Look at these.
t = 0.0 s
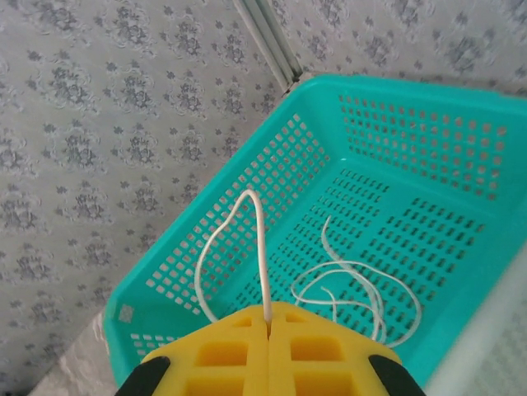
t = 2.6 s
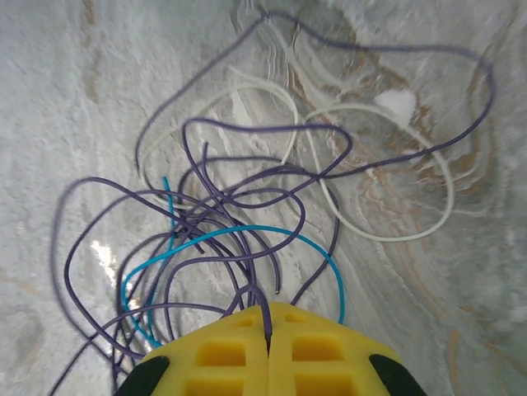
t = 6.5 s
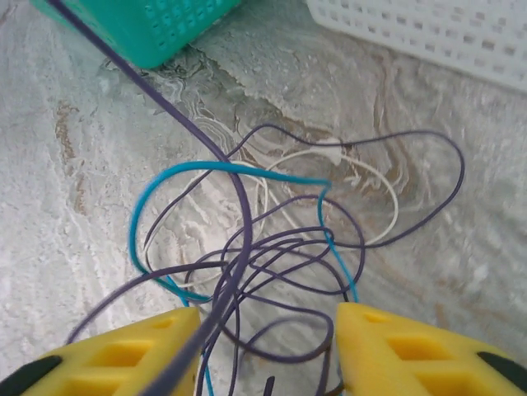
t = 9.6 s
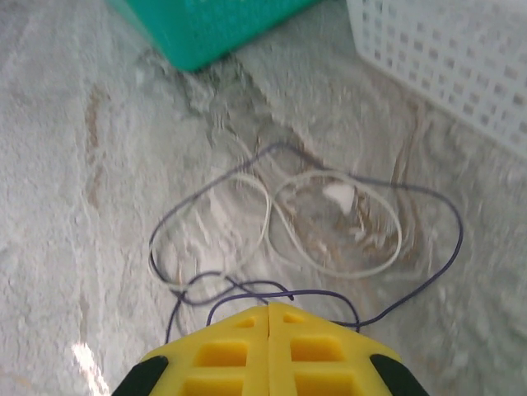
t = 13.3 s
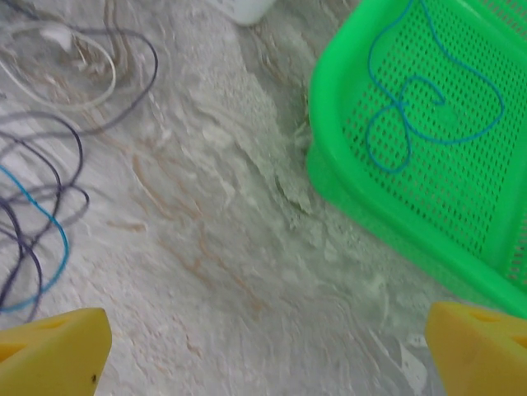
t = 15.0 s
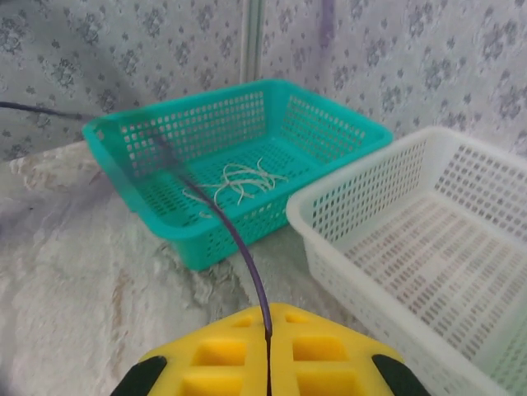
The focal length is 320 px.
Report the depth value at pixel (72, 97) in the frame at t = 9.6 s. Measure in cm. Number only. 27.2
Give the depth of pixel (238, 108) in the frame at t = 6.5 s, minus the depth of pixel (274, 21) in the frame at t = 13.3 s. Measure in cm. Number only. -5.5
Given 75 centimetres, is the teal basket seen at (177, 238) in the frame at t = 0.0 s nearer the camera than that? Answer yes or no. Yes.
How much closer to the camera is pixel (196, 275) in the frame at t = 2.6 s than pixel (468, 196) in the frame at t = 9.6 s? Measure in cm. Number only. 4.3
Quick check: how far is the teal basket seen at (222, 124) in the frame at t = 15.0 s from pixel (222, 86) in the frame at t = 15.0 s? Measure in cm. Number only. 29.9
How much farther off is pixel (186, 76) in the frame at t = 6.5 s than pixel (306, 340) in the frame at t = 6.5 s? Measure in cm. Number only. 10.8
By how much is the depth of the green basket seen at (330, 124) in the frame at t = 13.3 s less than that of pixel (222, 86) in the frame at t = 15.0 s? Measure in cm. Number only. 63.8
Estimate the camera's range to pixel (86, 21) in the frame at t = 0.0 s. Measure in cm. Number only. 40.3
